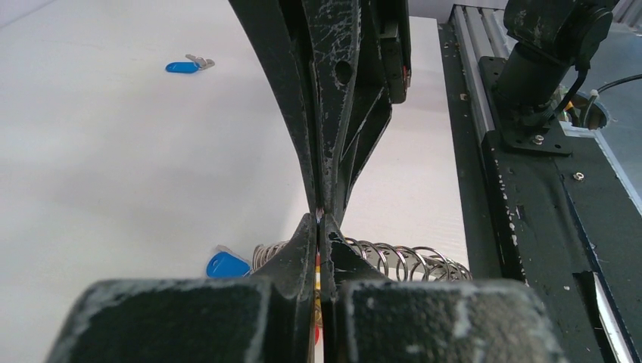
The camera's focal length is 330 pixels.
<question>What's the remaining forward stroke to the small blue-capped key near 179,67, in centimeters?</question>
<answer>33 cm in the pointing direction.</answer>
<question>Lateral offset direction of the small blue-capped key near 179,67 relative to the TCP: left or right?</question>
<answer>Easy: left.</answer>
